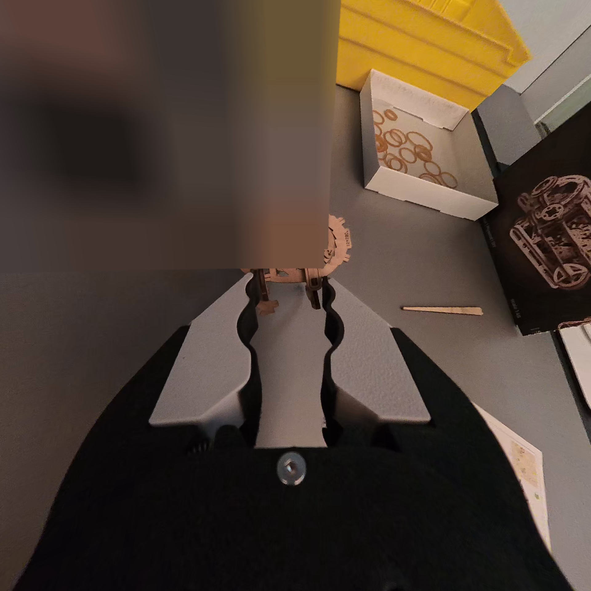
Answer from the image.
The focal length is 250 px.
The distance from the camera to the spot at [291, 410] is 18.7 centimeters.
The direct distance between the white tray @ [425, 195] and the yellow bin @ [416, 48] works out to 19.4 centimeters.
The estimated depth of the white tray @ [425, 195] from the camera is 30.1 centimeters.
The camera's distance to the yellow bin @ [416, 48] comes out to 31.6 centimeters.
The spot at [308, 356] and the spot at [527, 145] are 60.2 centimeters apart.
